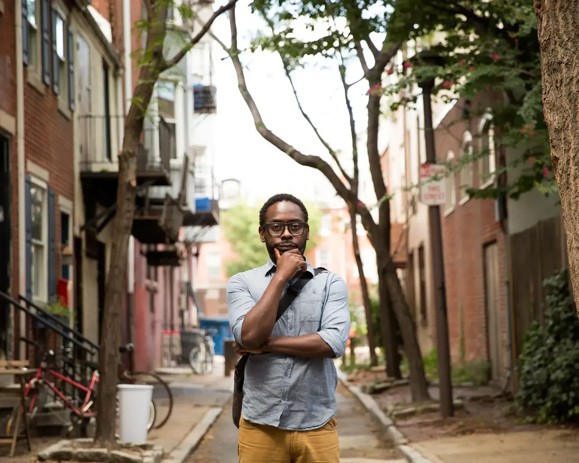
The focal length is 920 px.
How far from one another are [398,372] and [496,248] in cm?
311

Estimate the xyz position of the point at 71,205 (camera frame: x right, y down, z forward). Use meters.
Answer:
(-3.82, -0.46, 16.06)

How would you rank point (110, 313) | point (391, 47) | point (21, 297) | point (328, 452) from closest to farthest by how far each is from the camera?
point (328, 452) → point (110, 313) → point (21, 297) → point (391, 47)

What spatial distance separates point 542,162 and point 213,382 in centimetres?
1375

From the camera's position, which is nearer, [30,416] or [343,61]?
[30,416]

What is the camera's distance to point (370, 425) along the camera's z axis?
13.1m

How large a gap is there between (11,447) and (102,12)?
1290 cm

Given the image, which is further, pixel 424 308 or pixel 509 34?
pixel 424 308

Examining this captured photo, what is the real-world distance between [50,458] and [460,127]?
14.5 meters

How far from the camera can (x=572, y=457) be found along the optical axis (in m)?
8.56

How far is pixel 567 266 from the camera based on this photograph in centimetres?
1116

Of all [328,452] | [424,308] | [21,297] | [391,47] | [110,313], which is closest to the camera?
[328,452]

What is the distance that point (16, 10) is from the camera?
41.3ft

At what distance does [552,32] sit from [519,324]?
10351 millimetres

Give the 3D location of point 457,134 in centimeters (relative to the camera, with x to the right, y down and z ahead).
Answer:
(392, -227, 2147)

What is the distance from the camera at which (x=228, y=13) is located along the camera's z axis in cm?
1455

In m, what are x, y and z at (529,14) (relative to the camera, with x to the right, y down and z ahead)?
(2.67, -2.41, 10.21)

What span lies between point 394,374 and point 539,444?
8.58 m

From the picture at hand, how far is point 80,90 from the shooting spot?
17438 mm

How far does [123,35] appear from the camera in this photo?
2106 cm

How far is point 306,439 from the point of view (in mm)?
3584

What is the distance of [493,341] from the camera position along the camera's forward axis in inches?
715

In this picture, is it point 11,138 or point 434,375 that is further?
point 434,375
